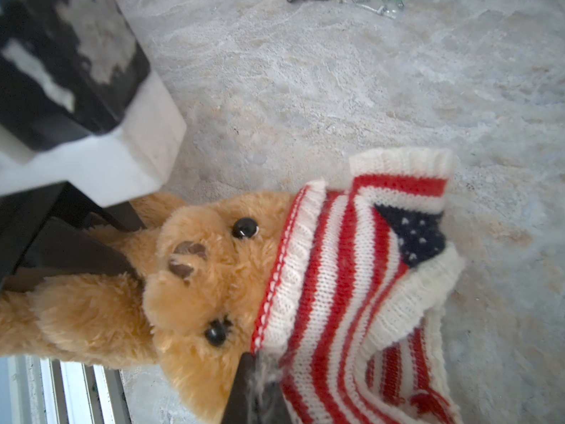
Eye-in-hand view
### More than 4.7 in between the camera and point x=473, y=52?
Yes

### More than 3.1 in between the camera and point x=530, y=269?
Yes

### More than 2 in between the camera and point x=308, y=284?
Yes

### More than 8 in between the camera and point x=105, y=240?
No

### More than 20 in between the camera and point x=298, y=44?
No

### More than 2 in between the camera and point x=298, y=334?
Yes

